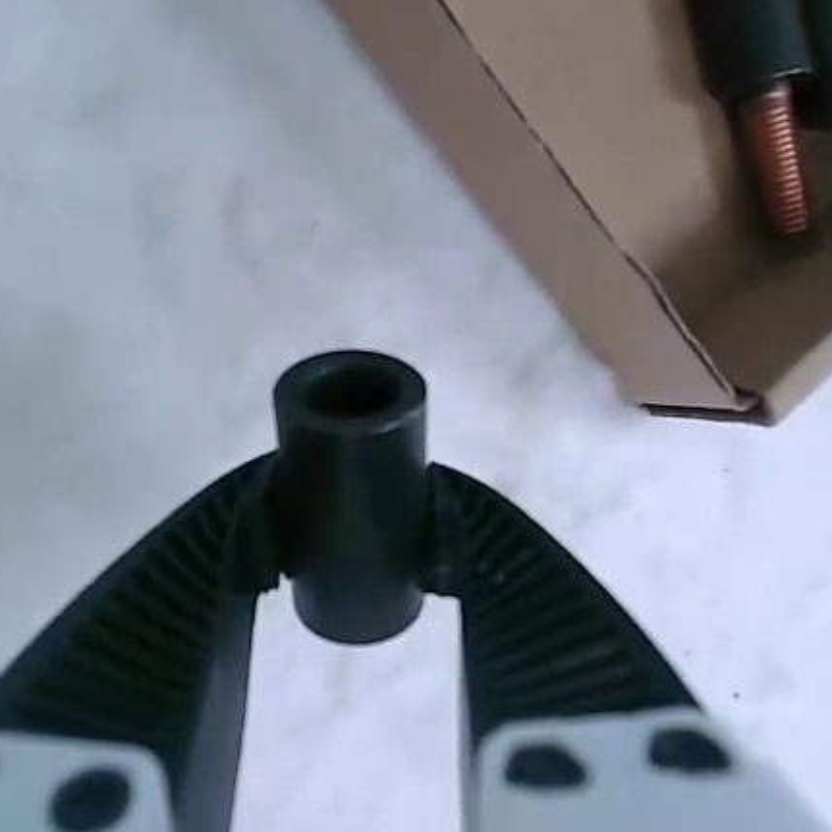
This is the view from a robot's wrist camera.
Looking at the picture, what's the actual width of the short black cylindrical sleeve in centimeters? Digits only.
2.2
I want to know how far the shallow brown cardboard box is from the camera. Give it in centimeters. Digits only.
16.7
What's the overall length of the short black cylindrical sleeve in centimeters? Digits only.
4.3
